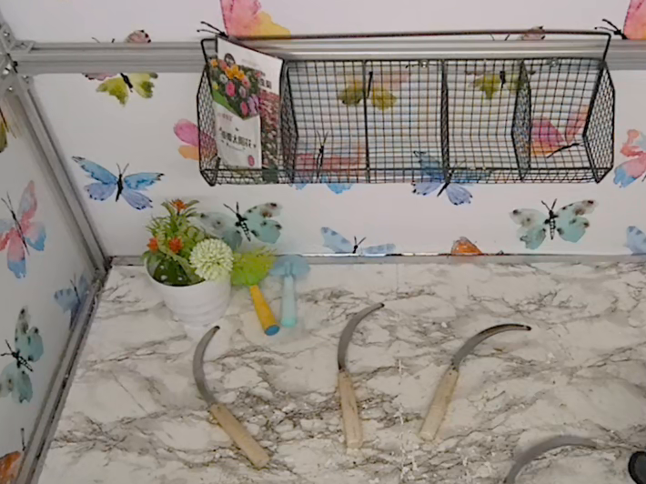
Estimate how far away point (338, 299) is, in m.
1.176
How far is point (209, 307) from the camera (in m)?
1.109
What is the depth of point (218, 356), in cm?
110.0
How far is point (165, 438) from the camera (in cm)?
100.4
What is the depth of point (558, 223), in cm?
122.4
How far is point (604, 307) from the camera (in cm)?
116.5
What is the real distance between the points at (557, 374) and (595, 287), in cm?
20.8
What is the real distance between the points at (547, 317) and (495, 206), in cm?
21.6
